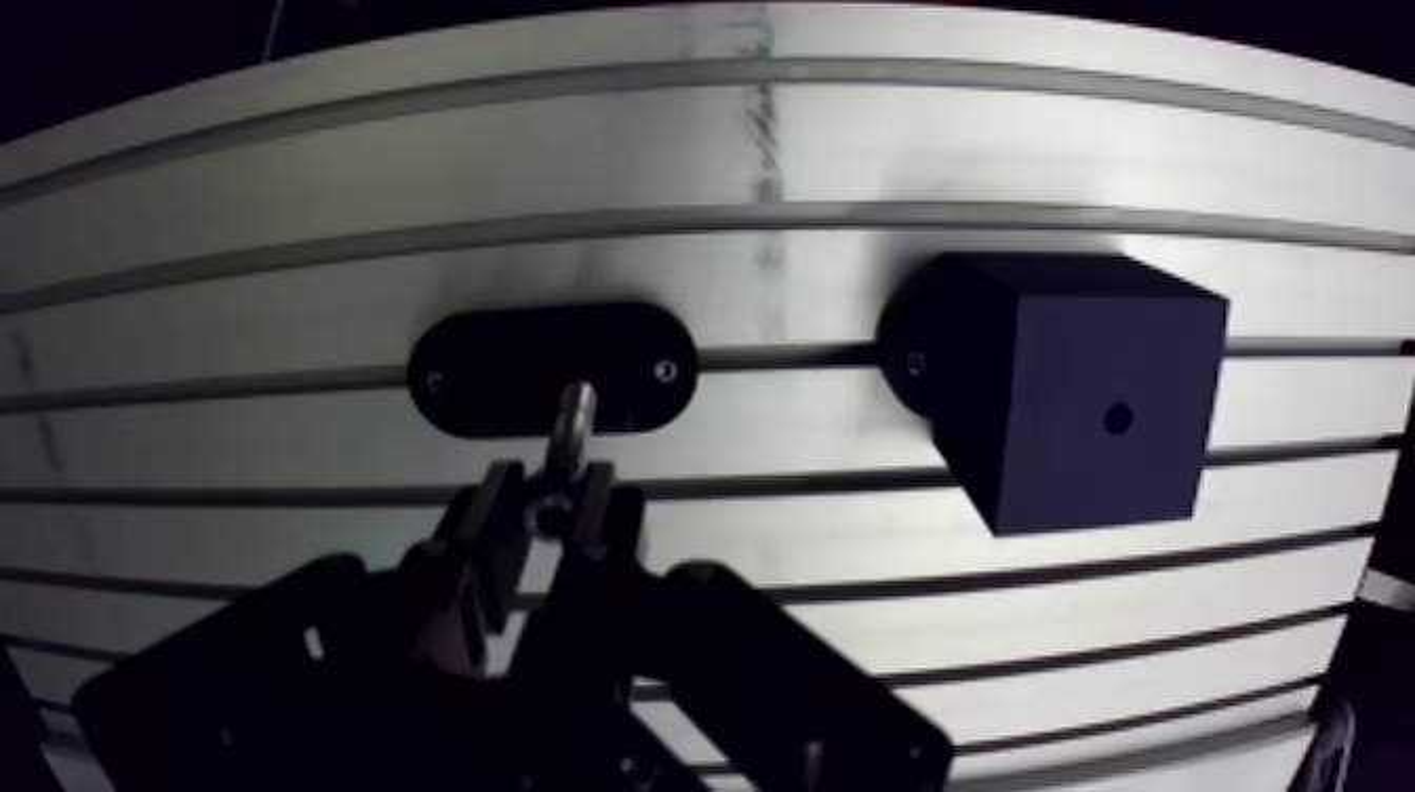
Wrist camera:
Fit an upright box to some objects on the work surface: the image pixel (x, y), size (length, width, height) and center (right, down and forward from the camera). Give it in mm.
black box with hole: [1062, 392]; [97, 76, 71]; [110, -8, 250] mm

